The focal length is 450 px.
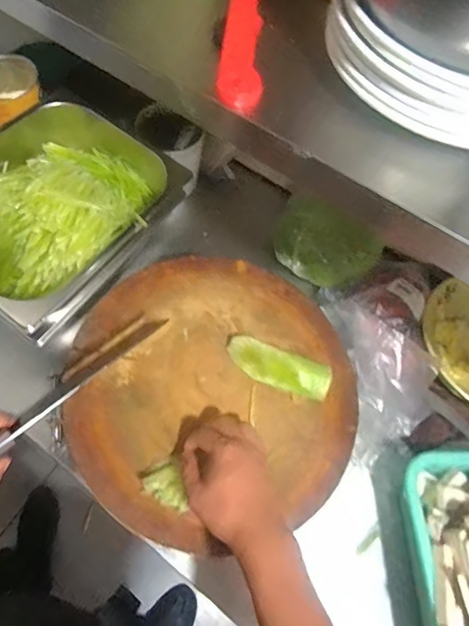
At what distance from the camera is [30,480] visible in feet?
4.168

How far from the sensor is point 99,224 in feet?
1.913

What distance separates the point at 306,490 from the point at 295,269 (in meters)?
0.320

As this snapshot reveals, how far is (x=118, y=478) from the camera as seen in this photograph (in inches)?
20.90

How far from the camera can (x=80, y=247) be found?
0.554 meters

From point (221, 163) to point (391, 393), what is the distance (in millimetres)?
470

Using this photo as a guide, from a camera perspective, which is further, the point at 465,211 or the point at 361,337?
the point at 361,337

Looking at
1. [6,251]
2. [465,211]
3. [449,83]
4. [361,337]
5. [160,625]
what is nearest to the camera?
[449,83]

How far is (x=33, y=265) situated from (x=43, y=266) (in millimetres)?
15

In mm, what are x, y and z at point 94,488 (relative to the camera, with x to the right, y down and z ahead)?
(-160, 197, 521)

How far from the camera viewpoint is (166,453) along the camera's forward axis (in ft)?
1.827

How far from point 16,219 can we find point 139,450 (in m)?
0.336

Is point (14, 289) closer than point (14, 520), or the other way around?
point (14, 289)

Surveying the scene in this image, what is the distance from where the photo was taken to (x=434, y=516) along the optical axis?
575 mm

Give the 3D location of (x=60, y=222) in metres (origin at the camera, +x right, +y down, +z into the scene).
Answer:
(-0.228, -0.119, 0.559)

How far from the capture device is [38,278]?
569 millimetres

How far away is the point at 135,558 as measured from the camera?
1.236 meters

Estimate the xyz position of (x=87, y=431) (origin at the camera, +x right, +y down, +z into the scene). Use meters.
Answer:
(-0.179, 0.141, 0.546)

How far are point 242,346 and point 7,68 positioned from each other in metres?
0.585

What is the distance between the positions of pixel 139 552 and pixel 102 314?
2.926 feet

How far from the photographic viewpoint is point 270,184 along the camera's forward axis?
0.797 m

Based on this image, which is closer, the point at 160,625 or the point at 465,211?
the point at 465,211

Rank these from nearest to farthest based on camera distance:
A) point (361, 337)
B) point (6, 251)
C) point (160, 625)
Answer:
point (6, 251)
point (361, 337)
point (160, 625)
